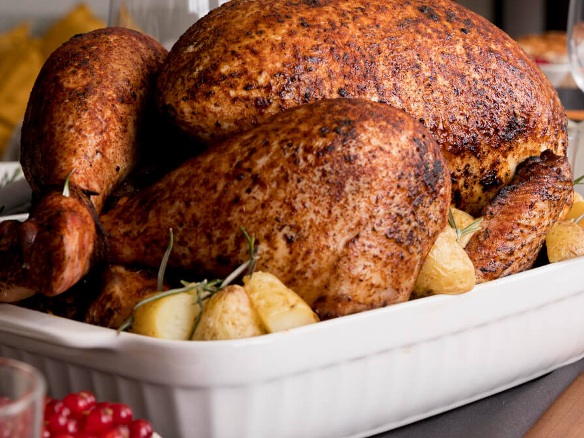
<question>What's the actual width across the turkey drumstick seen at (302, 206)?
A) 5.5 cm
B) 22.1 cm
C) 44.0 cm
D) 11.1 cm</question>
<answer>D</answer>
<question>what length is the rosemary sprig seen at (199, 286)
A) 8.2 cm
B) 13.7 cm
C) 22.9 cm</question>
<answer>A</answer>
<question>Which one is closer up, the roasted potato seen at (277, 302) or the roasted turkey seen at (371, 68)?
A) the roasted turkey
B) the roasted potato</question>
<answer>B</answer>
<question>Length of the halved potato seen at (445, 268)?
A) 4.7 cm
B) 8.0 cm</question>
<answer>A</answer>
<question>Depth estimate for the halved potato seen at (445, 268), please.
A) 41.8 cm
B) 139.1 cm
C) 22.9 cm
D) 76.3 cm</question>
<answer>D</answer>
